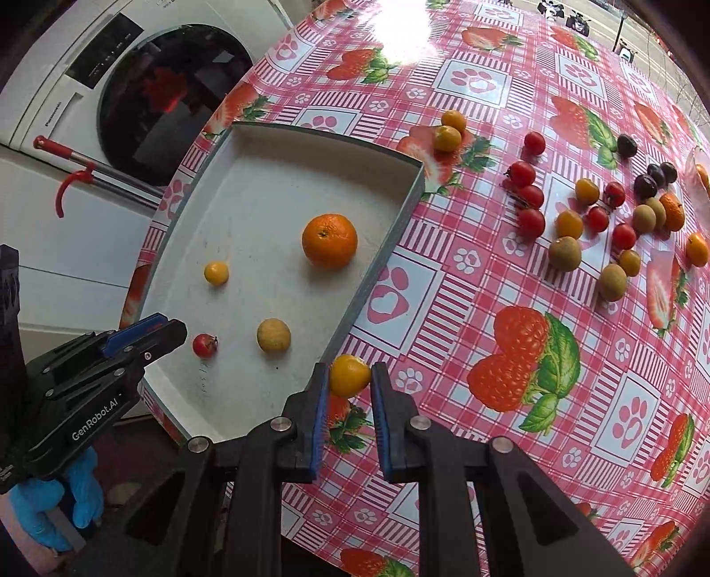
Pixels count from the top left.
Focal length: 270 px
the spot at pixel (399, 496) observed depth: 6.9 in
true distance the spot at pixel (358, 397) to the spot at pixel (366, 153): 7.4 in
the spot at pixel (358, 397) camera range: 7.8 in
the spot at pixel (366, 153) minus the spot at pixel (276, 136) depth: -1.4 in
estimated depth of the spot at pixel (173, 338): 6.2 in
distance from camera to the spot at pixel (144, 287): 9.9 in
